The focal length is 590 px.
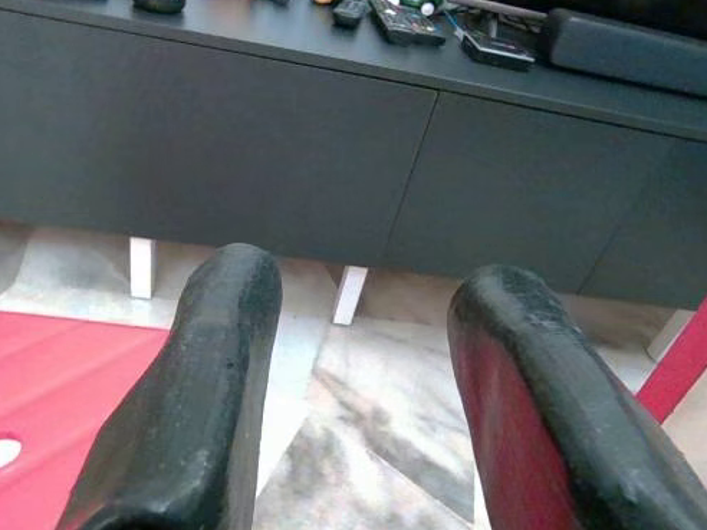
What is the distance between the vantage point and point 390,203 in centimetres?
92.4

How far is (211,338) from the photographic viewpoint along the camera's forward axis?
7.0cm

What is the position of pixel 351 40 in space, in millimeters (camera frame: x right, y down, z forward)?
(-3, -326, 851)

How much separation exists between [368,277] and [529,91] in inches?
23.26

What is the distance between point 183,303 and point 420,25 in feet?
3.08

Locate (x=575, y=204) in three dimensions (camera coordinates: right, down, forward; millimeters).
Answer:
(354, -97, 955)

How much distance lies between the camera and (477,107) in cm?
84.0

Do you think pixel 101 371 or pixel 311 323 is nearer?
pixel 101 371

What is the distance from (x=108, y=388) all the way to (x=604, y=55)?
89.8cm

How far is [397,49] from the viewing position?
0.87 metres

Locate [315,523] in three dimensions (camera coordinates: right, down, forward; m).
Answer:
(-0.056, 0.380, 0.864)

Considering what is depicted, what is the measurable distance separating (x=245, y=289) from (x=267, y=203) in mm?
832

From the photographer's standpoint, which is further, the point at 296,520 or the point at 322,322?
the point at 322,322

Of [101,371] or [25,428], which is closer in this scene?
[25,428]

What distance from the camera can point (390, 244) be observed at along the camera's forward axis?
974 mm

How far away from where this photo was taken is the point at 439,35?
36.24 inches

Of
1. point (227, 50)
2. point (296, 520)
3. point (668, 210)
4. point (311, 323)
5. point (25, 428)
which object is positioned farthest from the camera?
point (311, 323)

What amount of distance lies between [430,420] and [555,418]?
1032 mm

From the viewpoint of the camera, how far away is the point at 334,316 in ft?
3.92

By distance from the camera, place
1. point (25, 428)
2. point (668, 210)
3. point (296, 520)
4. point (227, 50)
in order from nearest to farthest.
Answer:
point (25, 428) < point (227, 50) < point (296, 520) < point (668, 210)

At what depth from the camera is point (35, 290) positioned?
108.8 cm

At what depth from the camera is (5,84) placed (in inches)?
29.54

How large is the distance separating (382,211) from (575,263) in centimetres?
36.1
